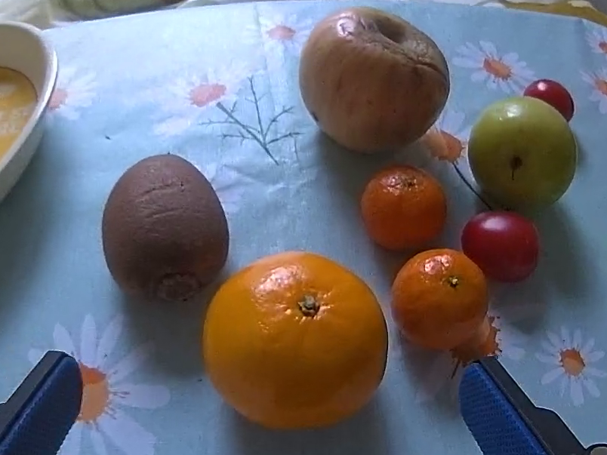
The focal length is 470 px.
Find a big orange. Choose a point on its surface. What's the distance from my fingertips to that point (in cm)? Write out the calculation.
Where the fingertips would meet: at (272, 347), depth ≈ 13.1 cm
Big orange: at (295, 342), depth ≈ 12.3 cm
Forward = object depth − fingertip depth = 12.3 − 13.1 = -0.8 cm
Right of the fingertips ≈ 0.6 cm
Down from the fingertips ≈ -0.3 cm
Distance = √(forward² + right² + down²) = √((-0.8)² + 0.6² + (-0.3)²) = 1.0 cm
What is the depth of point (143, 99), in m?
0.250
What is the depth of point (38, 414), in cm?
8.4
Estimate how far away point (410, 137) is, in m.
0.199
